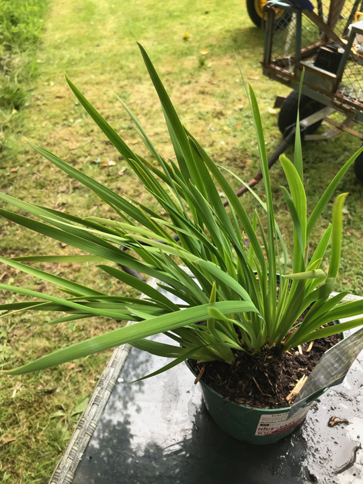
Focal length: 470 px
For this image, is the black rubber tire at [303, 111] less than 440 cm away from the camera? yes
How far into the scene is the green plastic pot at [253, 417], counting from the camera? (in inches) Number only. 28.8
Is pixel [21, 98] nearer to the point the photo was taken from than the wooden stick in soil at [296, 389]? no
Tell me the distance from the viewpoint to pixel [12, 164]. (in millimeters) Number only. 2287
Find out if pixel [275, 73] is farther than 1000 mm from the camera yes
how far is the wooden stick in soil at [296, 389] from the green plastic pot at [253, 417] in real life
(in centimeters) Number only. 8.3
